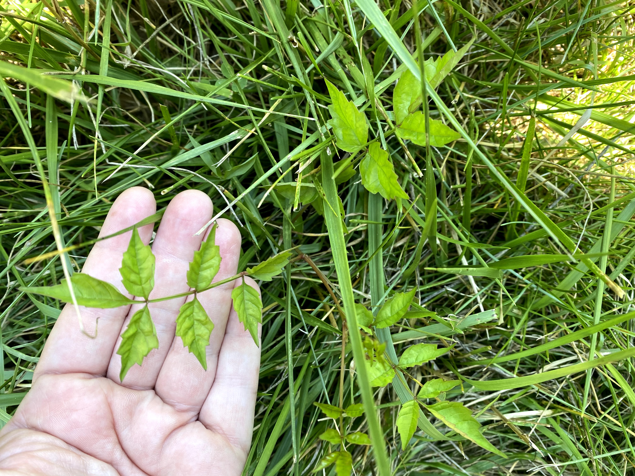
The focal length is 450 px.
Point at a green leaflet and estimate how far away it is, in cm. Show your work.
Position in the image: (84, 292)
Opposite edges: (20, 288), (133, 301)
Size in the image = √((133 − 20)² + (301 − 288)²) = 114 px
Actual size ≈ 4.5 cm
Distance = focal length × actual size / size in the image = 450 × 4.5 / 114 = 17.8 cm
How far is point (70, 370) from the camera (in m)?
0.242
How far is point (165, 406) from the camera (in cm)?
24.7
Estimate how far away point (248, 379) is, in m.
0.250
